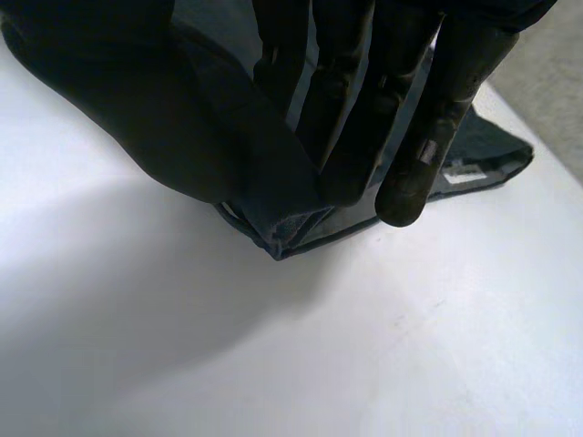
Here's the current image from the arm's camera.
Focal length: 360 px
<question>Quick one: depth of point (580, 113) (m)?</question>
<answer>Its depth is about 0.548 meters.</answer>
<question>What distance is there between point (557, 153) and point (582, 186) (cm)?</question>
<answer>Best guess: 6.3 centimeters.</answer>
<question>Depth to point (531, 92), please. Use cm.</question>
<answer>Roughly 58.5 centimeters.</answer>
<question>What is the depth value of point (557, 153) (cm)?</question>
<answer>Depth: 58.0 centimeters.</answer>
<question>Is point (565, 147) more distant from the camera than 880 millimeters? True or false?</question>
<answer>False</answer>
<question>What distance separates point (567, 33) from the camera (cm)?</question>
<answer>53.7 centimeters.</answer>
